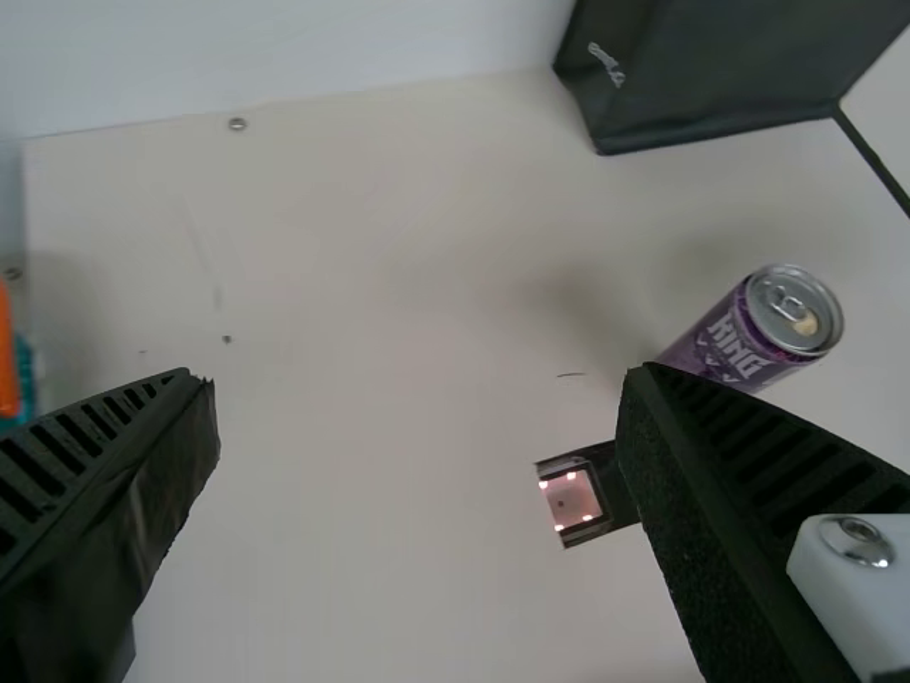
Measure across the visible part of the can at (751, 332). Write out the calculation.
Physical size ≈ 5.3 cm
Edges: (721, 299), (789, 374)
Apparent size = √((789 − 721)² + (374 − 299)²) = 101 px
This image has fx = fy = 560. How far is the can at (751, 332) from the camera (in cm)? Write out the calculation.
Depth = focal length × physical size ÷ apparent size = 560 × 5.3 ÷ 101 = 29.4 cm
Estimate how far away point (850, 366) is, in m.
0.459
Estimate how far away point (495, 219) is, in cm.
47.5
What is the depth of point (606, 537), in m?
0.379
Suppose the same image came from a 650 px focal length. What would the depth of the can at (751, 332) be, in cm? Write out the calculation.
Depth = focal length × physical size ÷ apparent size = 650 × 5.3 ÷ 101 = 34.1 cm
